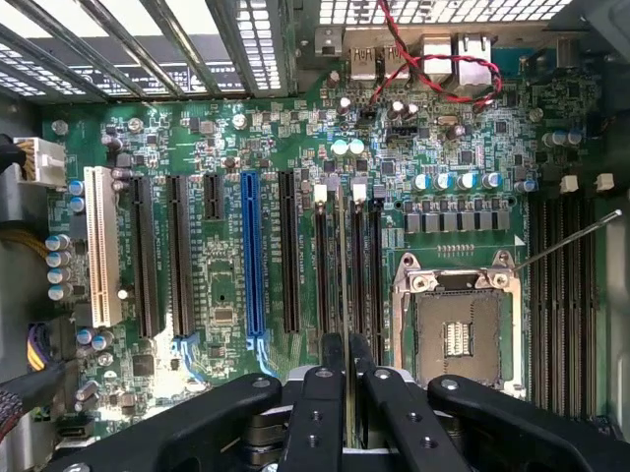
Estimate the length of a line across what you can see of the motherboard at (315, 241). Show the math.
Actual span ≈ 27.6 cm
Opposite edges: (51, 265), (539, 222)
Apparent span = √((539 - 51)² + (265 - 222)²) = 490 px
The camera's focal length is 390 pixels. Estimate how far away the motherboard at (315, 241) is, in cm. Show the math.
Distance = focal length · actual span / apparent span = 390 · 27.6 / 490 = 22.0 cm
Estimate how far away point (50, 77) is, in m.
0.183
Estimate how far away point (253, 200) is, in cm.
21.2
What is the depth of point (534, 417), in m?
0.086
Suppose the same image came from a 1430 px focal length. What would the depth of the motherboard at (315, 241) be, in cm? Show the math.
Distance = focal length · actual span / apparent span = 1430 · 27.6 / 490 = 80.5 cm
